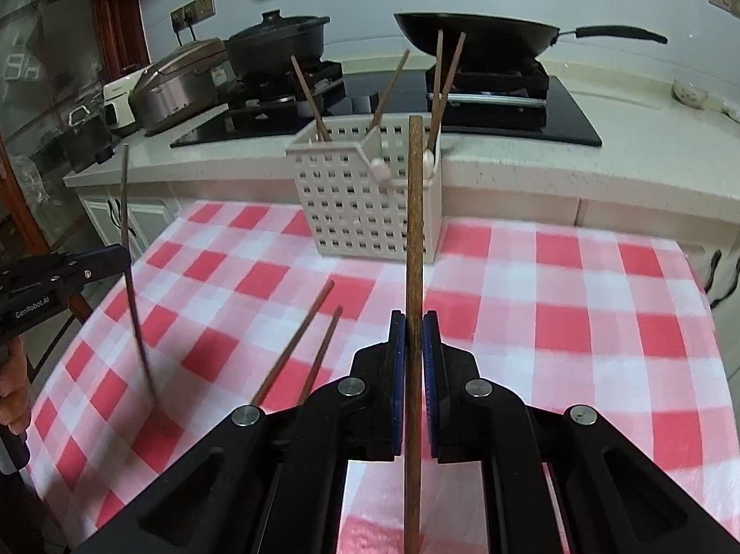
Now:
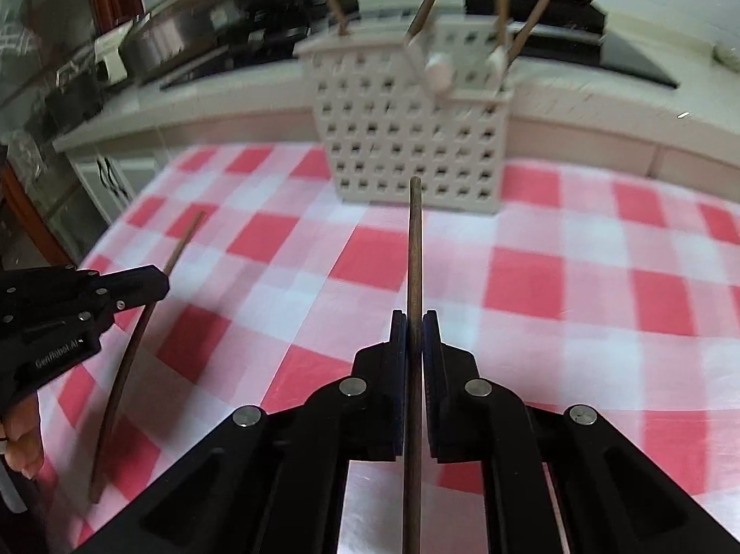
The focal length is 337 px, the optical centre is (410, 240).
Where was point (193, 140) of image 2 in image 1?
[201, 194]
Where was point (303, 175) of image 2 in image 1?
[292, 233]
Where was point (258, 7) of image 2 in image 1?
[253, 75]
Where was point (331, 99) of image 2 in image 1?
[309, 183]
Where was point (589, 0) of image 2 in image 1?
[535, 67]
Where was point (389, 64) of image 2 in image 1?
[347, 161]
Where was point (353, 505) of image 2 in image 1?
hidden
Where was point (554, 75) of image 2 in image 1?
[483, 151]
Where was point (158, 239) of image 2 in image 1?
[178, 278]
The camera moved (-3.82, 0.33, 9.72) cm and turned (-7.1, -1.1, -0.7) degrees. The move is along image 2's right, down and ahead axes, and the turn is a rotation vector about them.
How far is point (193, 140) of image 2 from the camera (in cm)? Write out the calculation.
In image 1: (201, 194)
Lens distortion: too large to triangulate
Depth by eye ≈ 44.5 cm
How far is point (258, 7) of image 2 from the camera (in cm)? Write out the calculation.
In image 1: (253, 75)
Lens distortion: too large to triangulate
Depth by eye ≈ 45.9 cm
